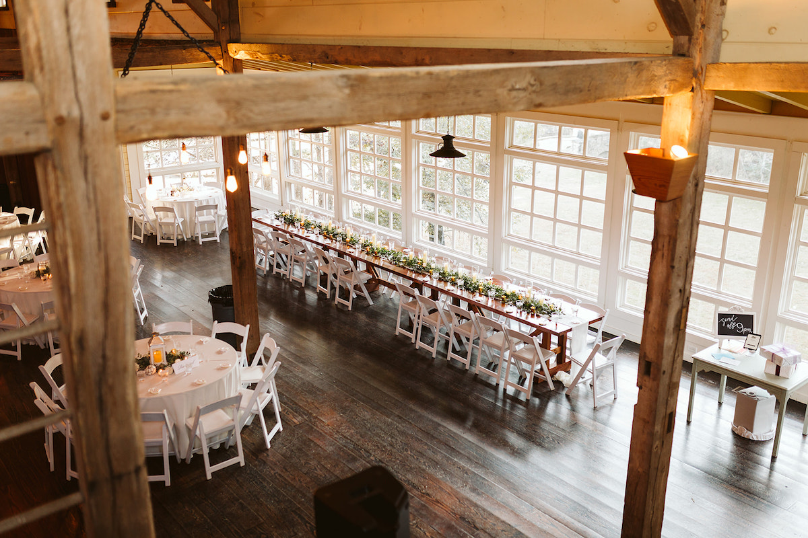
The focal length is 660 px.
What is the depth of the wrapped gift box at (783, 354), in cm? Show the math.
Edge pixels: (762, 346), (798, 363)
Physical span ≈ 35.9 cm
Span in the image = √((798 − 762)² + (363 − 346)²) = 40 px
Distance from the camera = focal length × physical span / span in the image = 660 × 35.9 / 40 = 592.4 cm
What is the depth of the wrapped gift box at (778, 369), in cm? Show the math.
Edge pixels: (764, 367), (794, 371)
Physical span ≈ 28.1 cm
Span in the image = √((794 − 764)² + (371 − 367)²) = 30 px
Distance from the camera = focal length × physical span / span in the image = 660 × 28.1 / 30 = 618.2 cm
